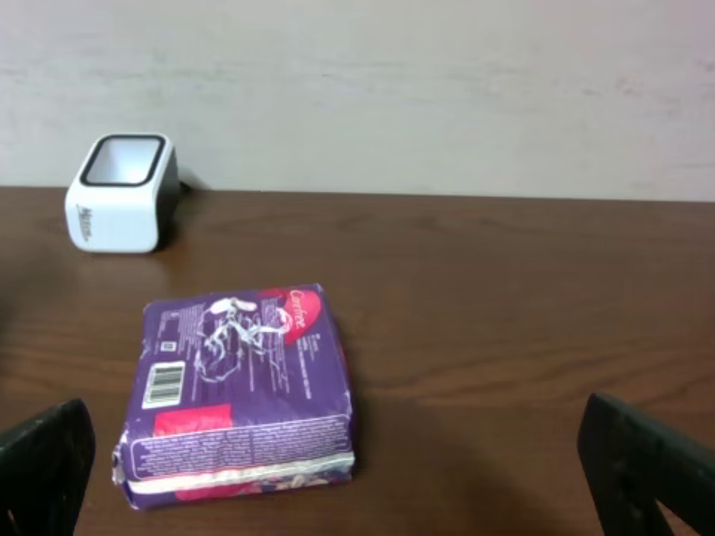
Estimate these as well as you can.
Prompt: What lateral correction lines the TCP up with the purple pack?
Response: 4.3 centimeters to the left

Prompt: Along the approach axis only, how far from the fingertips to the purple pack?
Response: ~10.4 centimeters

